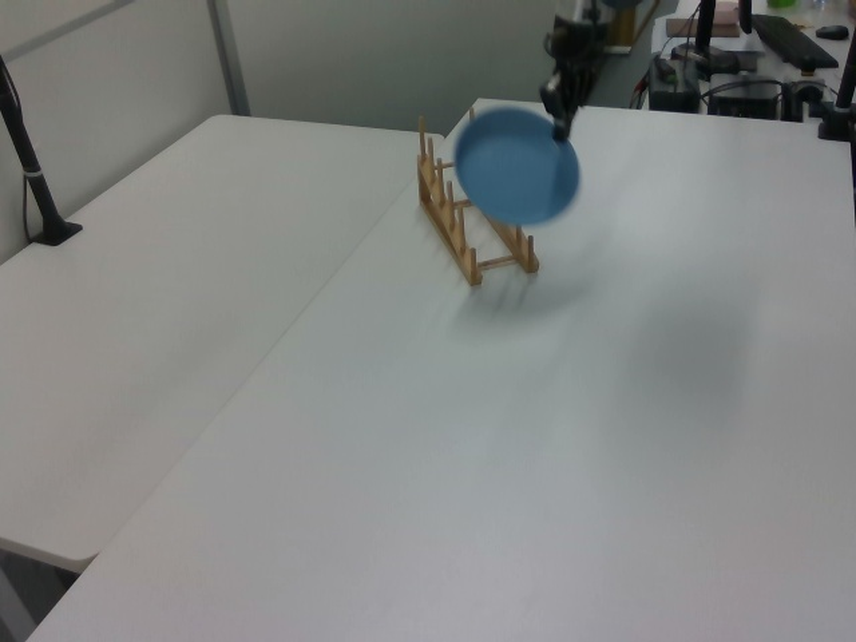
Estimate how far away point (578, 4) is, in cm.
108.7
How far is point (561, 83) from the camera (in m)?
1.159
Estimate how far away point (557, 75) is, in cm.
116.0
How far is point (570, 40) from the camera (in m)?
1.124
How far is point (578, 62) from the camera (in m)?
1.138
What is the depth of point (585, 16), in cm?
109.5
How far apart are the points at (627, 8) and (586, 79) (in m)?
0.205
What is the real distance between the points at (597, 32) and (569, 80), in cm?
7.5
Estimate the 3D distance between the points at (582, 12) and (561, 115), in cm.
15.0
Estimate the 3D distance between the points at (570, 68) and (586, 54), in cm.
3.2
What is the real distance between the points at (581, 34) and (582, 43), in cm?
1.3
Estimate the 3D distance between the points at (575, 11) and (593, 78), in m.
0.146
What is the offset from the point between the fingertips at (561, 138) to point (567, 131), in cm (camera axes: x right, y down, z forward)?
0.7, -0.6, -1.7
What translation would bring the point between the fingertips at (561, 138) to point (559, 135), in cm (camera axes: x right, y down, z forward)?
-0.5, 0.0, -2.0
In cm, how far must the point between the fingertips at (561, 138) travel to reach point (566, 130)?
2.4
